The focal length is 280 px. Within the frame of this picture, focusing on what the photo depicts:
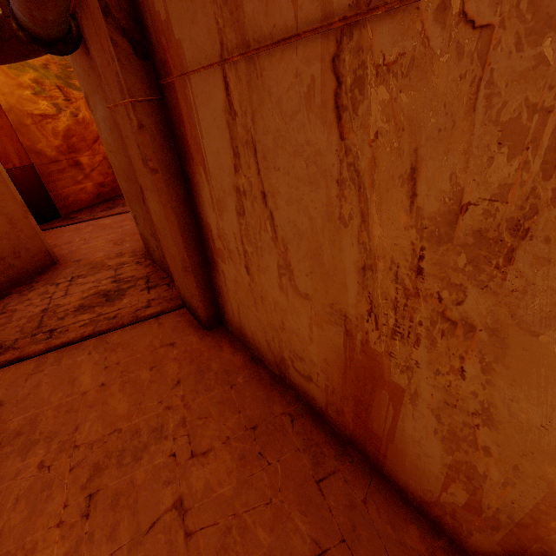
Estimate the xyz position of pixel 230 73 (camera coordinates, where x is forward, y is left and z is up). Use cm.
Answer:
(183, 31, 135)

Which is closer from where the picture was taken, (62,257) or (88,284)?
(88,284)

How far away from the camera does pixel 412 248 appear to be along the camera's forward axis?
1.34 metres

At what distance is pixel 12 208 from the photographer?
601 centimetres

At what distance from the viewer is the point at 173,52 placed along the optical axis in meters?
2.27

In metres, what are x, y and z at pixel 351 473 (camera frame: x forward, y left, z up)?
(2.52, -0.66, -1.77)

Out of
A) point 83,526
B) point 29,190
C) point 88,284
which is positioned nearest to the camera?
point 83,526

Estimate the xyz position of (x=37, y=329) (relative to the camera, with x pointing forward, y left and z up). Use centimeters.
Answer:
(478, 413, -89)

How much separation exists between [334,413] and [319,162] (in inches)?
89.7

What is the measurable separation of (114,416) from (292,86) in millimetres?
3735

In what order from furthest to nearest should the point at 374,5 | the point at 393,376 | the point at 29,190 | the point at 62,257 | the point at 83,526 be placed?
the point at 29,190 → the point at 62,257 → the point at 83,526 → the point at 393,376 → the point at 374,5

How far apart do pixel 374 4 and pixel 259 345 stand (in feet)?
10.5

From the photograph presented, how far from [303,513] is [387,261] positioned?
2235 mm

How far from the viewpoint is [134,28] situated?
8.11 ft

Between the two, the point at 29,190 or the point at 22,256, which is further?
the point at 29,190

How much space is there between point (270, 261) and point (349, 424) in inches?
65.2

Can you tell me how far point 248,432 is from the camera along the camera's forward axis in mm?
2924

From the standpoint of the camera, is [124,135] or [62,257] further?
[62,257]

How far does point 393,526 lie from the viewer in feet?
7.17

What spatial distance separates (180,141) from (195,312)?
96.4 inches

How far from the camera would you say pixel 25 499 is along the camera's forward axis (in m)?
2.60

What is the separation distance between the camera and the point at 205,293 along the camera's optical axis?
3986mm

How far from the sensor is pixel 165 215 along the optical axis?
11.0 ft
